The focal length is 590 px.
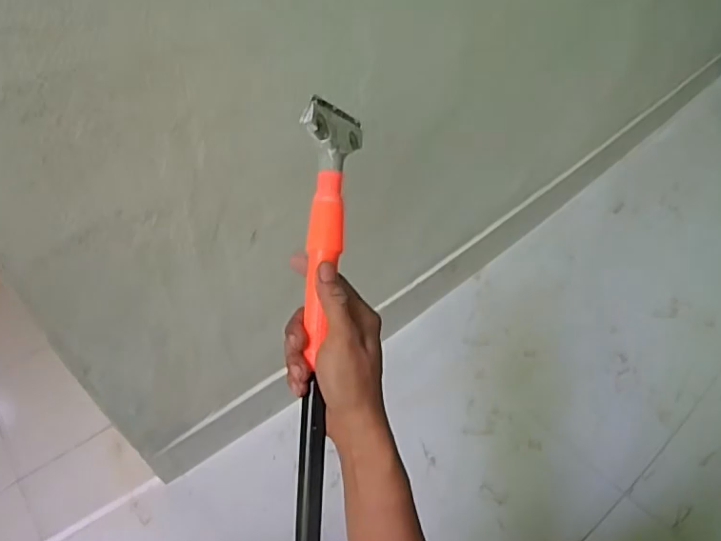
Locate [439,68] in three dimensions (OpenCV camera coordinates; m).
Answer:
(0.102, -0.260, 0.722)

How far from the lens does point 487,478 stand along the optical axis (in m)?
0.864

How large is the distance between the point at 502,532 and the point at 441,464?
0.501ft

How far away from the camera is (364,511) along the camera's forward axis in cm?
42.9

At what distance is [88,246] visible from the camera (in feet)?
1.787

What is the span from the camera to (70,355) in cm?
60.1

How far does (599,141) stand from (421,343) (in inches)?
22.83

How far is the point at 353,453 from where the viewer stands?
0.443 m

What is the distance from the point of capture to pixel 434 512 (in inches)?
33.28

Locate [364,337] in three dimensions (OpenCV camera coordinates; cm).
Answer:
(0.3, 5.2, 45.8)

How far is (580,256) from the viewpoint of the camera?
114.3cm

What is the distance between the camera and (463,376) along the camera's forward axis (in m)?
0.997

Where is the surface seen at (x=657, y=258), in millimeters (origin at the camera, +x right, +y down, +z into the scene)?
(622, -14, 1120)

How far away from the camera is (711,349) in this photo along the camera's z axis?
3.153 ft
